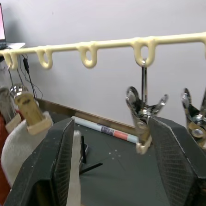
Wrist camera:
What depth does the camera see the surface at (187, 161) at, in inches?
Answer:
About 2.5 in from the camera.
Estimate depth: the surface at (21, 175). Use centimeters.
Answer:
It's about 6.2 cm away.
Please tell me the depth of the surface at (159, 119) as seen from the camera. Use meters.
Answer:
0.098 m, roughly.
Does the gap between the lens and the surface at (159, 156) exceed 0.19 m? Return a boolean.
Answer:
false
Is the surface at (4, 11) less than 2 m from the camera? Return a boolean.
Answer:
true
